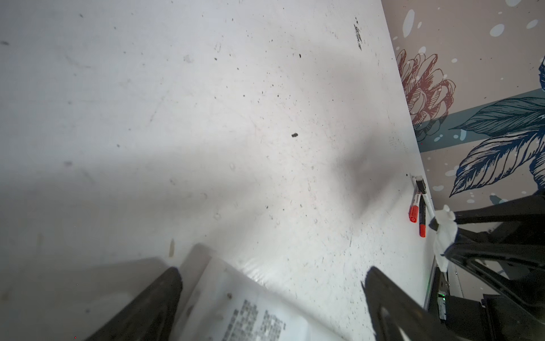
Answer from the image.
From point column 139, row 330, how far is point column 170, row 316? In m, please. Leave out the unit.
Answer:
0.021
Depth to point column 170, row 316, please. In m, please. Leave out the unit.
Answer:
0.087
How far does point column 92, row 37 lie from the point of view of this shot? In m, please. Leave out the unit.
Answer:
0.091
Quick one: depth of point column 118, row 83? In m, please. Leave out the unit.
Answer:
0.094
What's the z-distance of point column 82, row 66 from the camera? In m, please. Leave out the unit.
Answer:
0.086
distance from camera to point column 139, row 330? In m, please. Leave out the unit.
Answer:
0.068
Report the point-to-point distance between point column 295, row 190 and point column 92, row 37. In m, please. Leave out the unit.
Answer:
0.152
